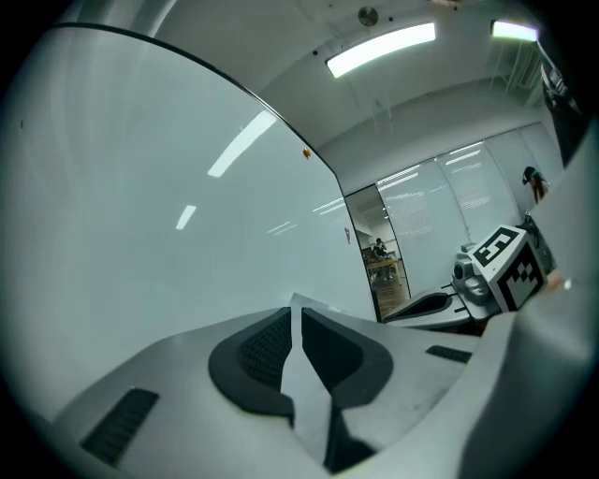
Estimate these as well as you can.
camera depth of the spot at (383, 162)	216.3 cm
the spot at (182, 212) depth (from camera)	8.6 cm
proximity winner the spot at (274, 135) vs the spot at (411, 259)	The spot at (274, 135)
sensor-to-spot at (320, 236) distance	27.4 cm
